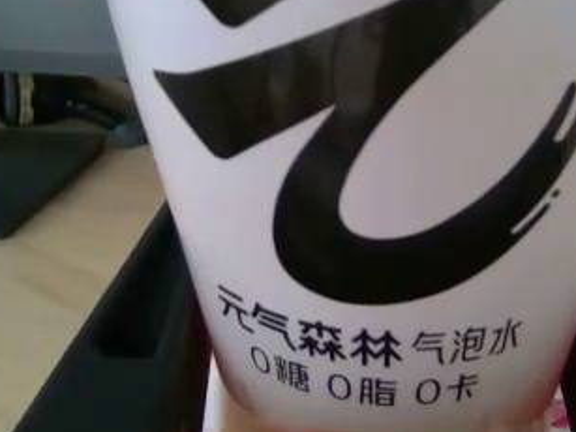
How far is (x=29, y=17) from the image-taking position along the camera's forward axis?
464mm

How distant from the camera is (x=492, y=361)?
0.077 m

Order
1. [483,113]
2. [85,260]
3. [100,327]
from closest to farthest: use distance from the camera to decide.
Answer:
[483,113], [100,327], [85,260]

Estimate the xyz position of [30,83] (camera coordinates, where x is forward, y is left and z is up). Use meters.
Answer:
(0.647, 0.260, 0.135)

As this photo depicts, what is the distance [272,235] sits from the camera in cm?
6.9

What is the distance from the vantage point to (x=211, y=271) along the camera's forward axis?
0.262ft

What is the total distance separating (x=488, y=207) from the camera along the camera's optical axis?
6.3 centimetres

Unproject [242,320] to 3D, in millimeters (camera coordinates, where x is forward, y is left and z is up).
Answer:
(81, 6, -13)

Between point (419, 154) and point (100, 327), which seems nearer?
point (419, 154)

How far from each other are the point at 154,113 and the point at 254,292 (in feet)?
0.079

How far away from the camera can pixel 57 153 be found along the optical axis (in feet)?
1.869

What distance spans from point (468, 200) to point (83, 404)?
0.165 feet

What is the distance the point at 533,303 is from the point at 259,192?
3.5 centimetres

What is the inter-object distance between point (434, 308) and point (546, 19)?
3.4 centimetres

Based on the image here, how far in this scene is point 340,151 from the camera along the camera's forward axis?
0.197 ft

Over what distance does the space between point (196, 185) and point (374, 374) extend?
32 mm

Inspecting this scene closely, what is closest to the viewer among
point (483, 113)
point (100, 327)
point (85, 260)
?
point (483, 113)

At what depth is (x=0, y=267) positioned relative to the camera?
43.3 cm

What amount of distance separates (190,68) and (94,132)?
607 mm

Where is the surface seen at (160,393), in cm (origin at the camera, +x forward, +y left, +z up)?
(7.7, 1.5, -2.1)

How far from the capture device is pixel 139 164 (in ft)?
1.887

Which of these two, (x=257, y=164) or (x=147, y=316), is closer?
(x=257, y=164)

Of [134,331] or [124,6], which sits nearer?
[124,6]
